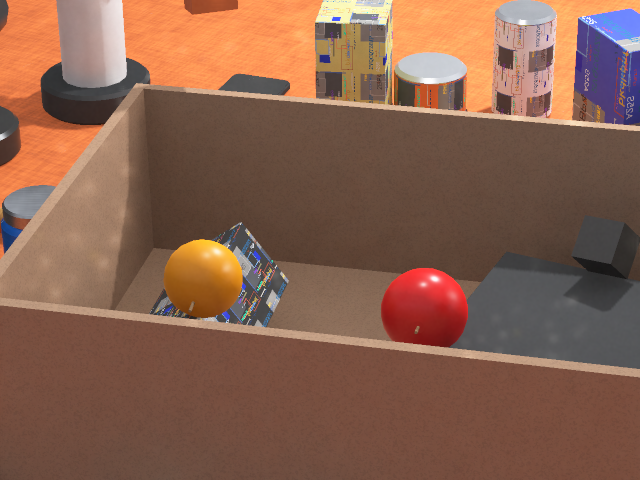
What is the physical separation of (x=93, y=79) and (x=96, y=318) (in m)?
0.720

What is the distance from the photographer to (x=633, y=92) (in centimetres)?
177.2

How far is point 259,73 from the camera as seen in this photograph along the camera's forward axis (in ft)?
6.937

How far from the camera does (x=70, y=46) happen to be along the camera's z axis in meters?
1.982

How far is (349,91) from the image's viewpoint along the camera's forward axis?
1.810 meters

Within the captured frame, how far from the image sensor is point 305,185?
66.01 inches

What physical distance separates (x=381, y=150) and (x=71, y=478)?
1.432ft

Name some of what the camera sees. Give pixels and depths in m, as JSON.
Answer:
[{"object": "cube", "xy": [606, 247], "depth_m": 1.527}]

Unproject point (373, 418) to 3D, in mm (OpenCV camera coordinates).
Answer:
(38, 128, 1305)

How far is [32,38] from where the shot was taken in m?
2.214

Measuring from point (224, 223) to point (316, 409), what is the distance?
43.5 cm

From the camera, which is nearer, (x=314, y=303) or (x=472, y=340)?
(x=472, y=340)

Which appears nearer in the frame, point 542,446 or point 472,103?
point 542,446

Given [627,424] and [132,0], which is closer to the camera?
[627,424]

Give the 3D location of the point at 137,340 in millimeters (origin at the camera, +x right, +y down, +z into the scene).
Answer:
(-132, 73, 1319)

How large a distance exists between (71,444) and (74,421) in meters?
0.022

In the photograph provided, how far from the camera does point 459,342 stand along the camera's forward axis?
1473mm

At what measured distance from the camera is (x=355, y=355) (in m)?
1.282
